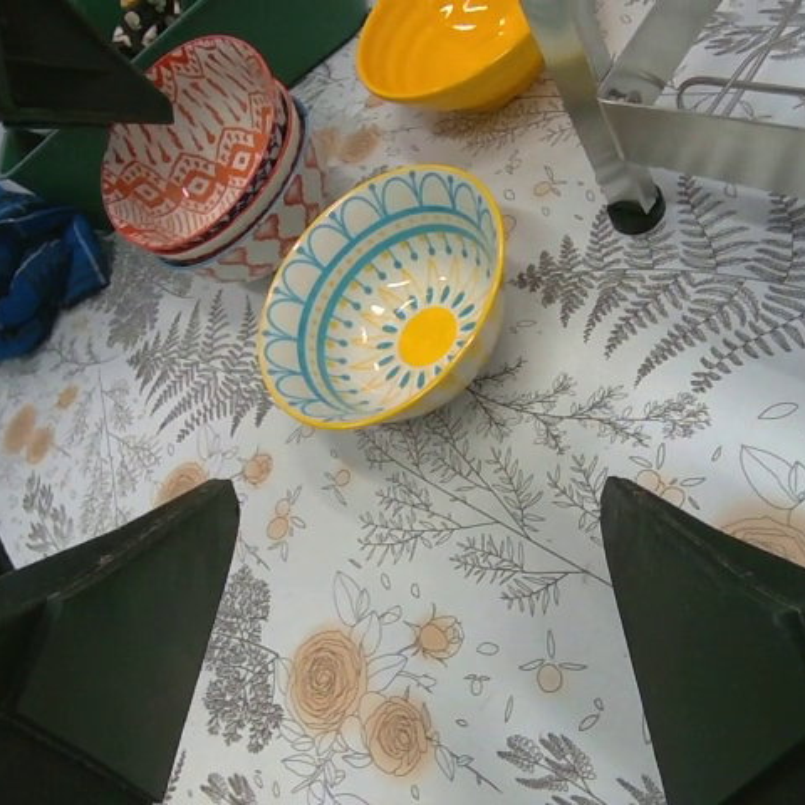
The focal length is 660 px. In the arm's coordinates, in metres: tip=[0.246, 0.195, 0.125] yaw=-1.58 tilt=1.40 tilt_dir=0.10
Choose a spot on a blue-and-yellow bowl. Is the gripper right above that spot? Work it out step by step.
Blue-and-yellow bowl: at (379, 326)
Where the gripper would land: (578, 594)
Error right in the image ≈ -0.079 m
Error up in the image ≈ 0.134 m
Image right, in the arm's axes = (cos(yaw), sin(yaw)) = (cos(-1.58), sin(-1.58)) = (-0.009, -1.000)
Image up, in the arm's axes = (-sin(yaw), cos(yaw)) = (1.000, -0.009)
Move = error right × image right + error up × image up = -0.079 × (-0.009, -1.000) + 0.134 × (1.000, -0.009) = (0.135, 0.078) m
Target = tip + move = (0.246, 0.195) + (0.135, 0.078) = (0.381, 0.273) m
Length of the move = √(0.135² + 0.078²) = 0.156 m
Lined up (within 0.02 m)? 0.156 ≥ 0.02, so no
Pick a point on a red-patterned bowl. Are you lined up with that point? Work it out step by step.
Red-patterned bowl: at (175, 180)
Where the gripper would land: (578, 594)
Error right in the image ≈ -0.194 m
Error up in the image ≈ 0.248 m
Image right, in the arm's axes = (cos(yaw), sin(yaw)) = (cos(-1.58), sin(-1.58)) = (-0.009, -1.000)
Image up, in the arm's axes = (-sin(yaw), cos(yaw)) = (1.000, -0.009)
Move = error right × image right + error up × image up = -0.194 × (-0.009, -1.000) + 0.248 × (1.000, -0.009) = (0.250, 0.192) m
Target = tip + move = (0.246, 0.195) + (0.250, 0.192) = (0.496, 0.387) m
Length of the move = √(0.250² + 0.192²) = 0.315 m
Lined up (within 0.02 m)? 0.315 ≥ 0.02, so no
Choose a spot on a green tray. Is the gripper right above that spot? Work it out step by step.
Green tray: at (294, 34)
Where the gripper would land: (578, 594)
Error right in the image ≈ -0.144 m
Error up in the image ≈ 0.387 m
Image right, in the arm's axes = (cos(yaw), sin(yaw)) = (cos(-1.58), sin(-1.58)) = (-0.009, -1.000)
Image up, in the arm's axes = (-sin(yaw), cos(yaw)) = (1.000, -0.009)
Move = error right × image right + error up × image up = -0.144 × (-0.009, -1.000) + 0.387 × (1.000, -0.009) = (0.388, 0.141) m
Target = tip + move = (0.246, 0.195) + (0.388, 0.141) = (0.634, 0.336) m
Length of the move = √(0.388² + 0.141²) = 0.413 m
Lined up (within 0.02 m)? 0.413 ≥ 0.02, so no
